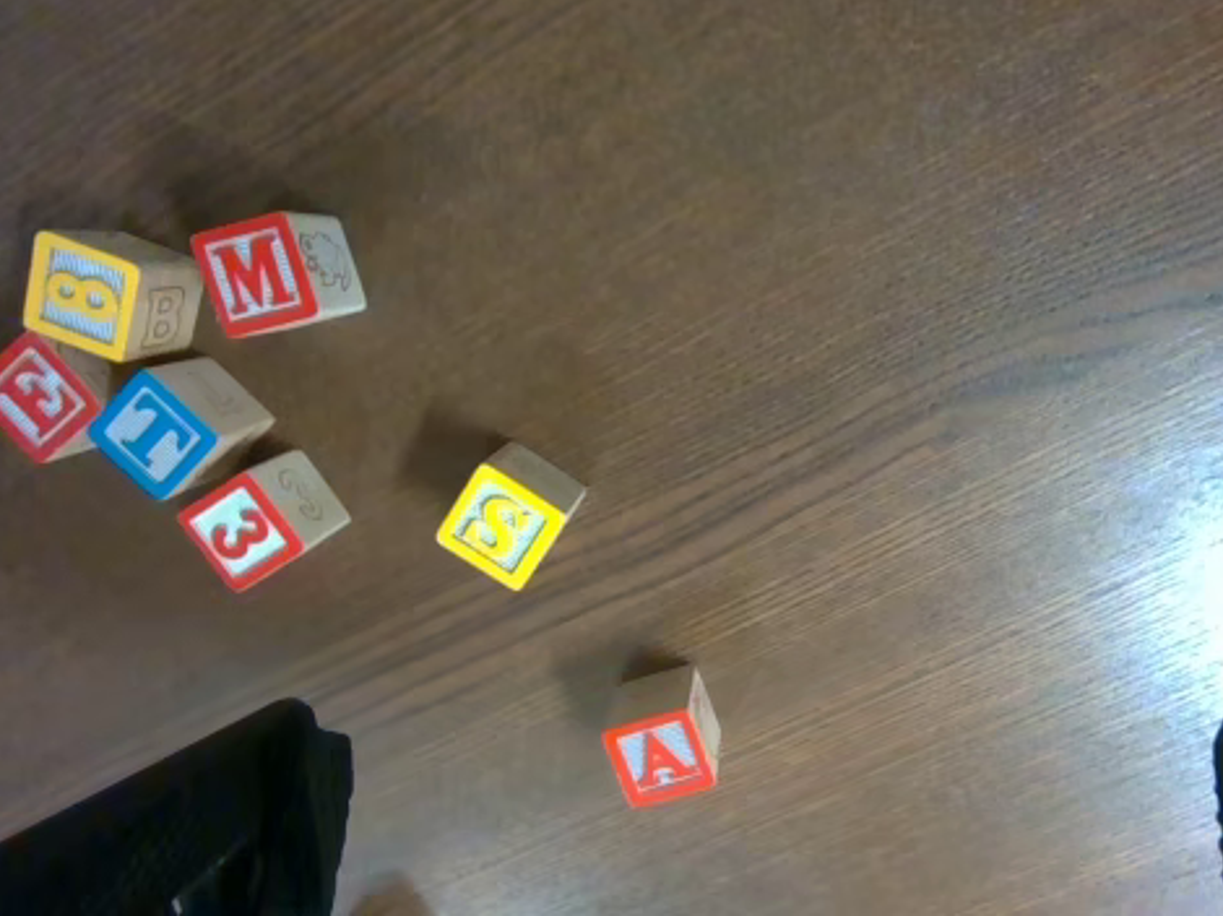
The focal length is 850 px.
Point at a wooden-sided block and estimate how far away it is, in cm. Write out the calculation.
Pixel: (183, 417)
Edge pixels: (132, 379), (215, 462)
Size in the image = sqrt((215 - 132)^2 + (462 - 379)^2) = 117 px
Actual size: about 3.3 cm
Depth = focal length * actual size / size in the image = 850 * 3.3 / 117 = 24.0 cm
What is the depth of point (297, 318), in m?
0.243
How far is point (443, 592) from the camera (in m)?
0.295
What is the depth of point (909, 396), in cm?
27.5
